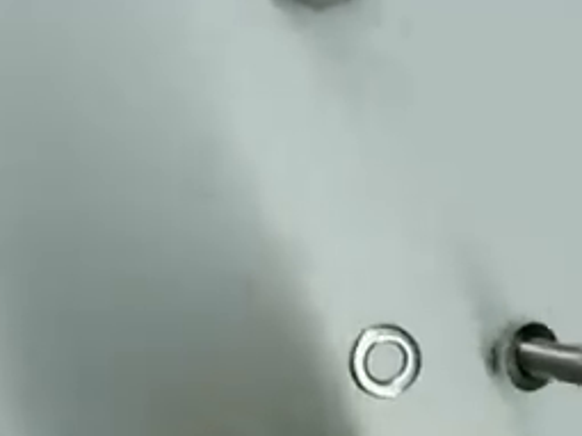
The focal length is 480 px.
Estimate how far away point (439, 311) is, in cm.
12.9
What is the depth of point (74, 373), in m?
0.12
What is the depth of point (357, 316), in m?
0.13
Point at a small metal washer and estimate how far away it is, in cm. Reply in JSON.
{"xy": [380, 336], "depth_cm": 12.7}
